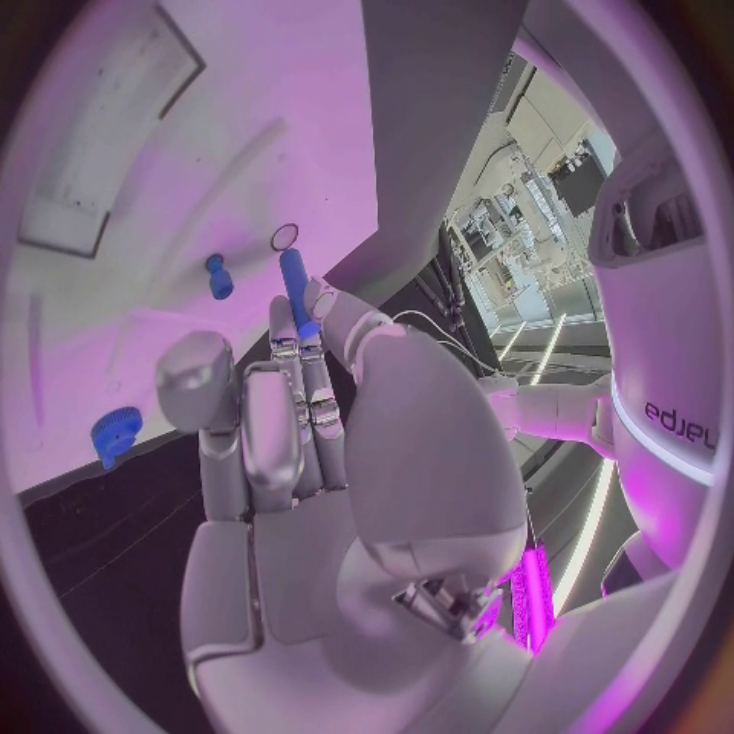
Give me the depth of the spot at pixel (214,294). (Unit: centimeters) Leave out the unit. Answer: 9.6
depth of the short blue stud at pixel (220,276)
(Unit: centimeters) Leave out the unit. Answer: 9.7
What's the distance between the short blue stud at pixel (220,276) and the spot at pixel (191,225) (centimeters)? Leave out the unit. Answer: 2.9
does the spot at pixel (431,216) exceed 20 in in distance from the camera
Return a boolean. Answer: False
